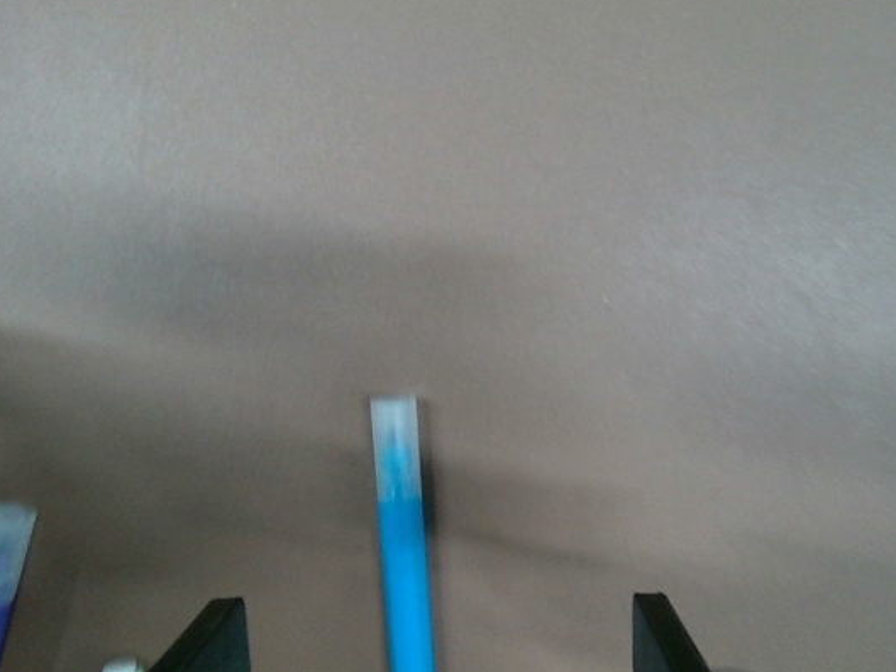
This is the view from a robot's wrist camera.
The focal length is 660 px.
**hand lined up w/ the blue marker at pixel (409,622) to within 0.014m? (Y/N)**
N

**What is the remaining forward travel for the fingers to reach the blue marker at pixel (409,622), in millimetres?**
approx. 53mm

